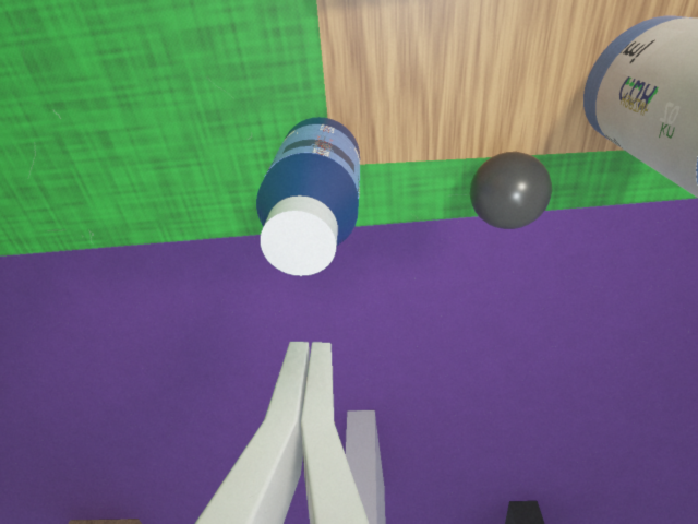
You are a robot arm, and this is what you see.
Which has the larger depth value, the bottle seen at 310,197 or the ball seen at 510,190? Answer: the ball
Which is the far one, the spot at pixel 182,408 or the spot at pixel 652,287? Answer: the spot at pixel 182,408
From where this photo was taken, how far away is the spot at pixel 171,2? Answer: 20.7 cm
